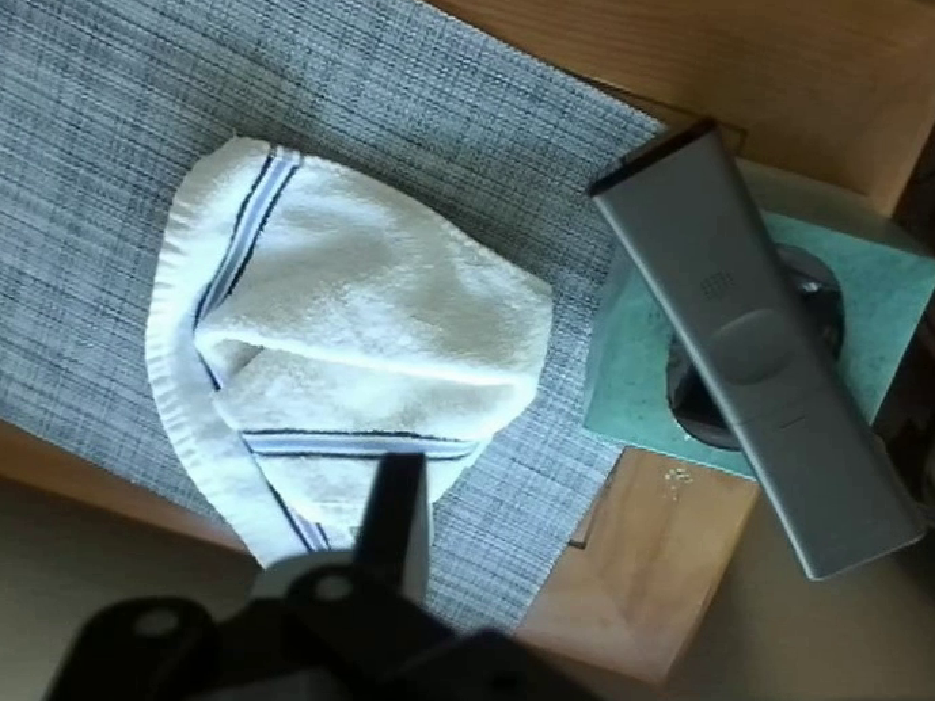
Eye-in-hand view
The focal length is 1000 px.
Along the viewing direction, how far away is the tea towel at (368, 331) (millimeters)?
The tea towel at (368, 331) sits about 537mm away.
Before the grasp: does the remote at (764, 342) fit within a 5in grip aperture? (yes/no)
Yes.
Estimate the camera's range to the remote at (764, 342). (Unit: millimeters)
About 397mm from the camera.
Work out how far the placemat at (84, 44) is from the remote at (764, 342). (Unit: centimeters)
They're about 38cm apart.
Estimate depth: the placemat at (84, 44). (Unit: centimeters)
Around 52cm.
